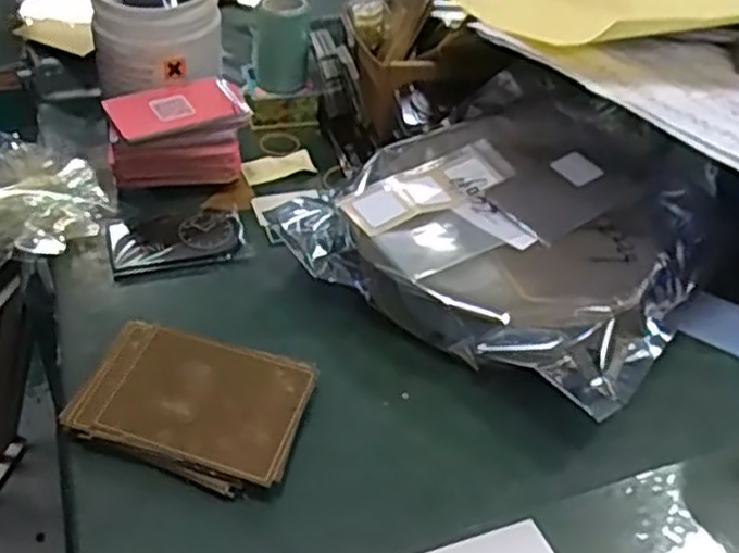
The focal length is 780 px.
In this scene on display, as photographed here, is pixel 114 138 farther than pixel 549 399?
Yes

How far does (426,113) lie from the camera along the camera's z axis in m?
0.574

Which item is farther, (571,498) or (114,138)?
(114,138)

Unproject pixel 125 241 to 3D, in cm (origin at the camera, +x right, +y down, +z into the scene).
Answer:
(-15.9, -2.3, 49.3)

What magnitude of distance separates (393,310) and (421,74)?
210 mm

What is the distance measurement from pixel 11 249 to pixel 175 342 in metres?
0.153

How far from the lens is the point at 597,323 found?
0.439 metres

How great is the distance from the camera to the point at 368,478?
390 mm

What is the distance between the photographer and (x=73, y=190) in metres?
0.534

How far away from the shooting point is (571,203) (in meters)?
0.512

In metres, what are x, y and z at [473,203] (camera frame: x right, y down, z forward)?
(0.061, -0.043, 0.499)

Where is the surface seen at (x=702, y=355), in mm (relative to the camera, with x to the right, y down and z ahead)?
(185, 47, 476)

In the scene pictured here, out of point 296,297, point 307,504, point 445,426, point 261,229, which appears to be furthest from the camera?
point 261,229

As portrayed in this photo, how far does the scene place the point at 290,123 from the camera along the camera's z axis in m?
0.628

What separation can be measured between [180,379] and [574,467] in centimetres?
20.5

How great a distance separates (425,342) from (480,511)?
0.113m

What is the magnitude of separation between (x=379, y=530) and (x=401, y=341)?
5.08 inches

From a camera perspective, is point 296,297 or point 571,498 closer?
point 571,498

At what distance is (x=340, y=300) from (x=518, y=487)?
155 millimetres

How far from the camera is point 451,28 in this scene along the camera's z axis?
593mm

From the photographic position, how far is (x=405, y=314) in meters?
0.464

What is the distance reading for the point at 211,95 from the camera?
565mm

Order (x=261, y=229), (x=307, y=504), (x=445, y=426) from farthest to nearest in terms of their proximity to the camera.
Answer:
(x=261, y=229)
(x=445, y=426)
(x=307, y=504)
